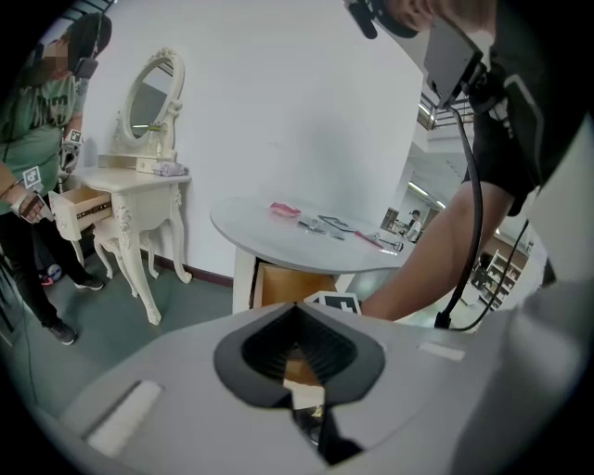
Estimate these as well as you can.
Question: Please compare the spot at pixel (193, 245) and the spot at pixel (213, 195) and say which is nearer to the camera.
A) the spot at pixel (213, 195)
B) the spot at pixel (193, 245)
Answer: A) the spot at pixel (213, 195)

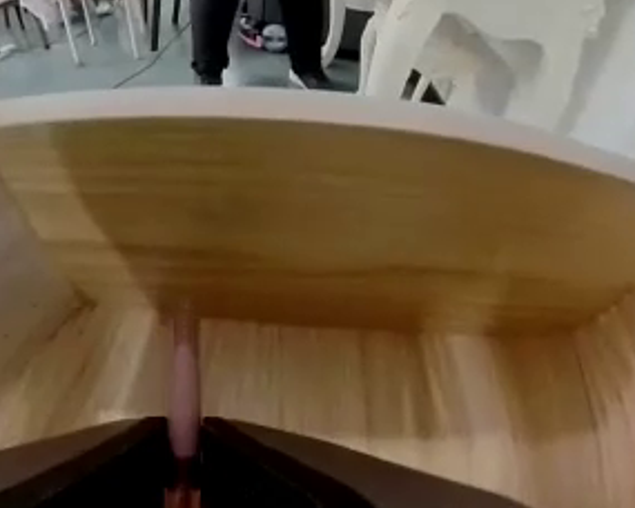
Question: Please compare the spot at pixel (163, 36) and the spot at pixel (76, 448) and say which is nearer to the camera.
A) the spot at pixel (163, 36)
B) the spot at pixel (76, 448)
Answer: B) the spot at pixel (76, 448)

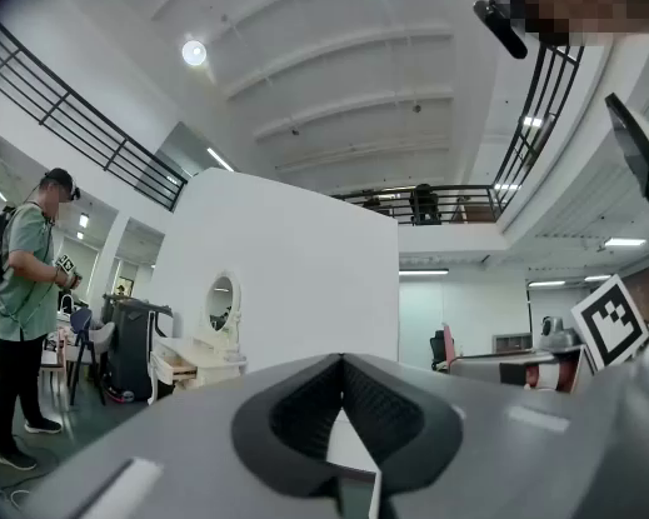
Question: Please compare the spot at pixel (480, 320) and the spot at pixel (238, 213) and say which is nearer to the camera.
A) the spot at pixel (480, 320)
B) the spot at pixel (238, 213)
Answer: B) the spot at pixel (238, 213)

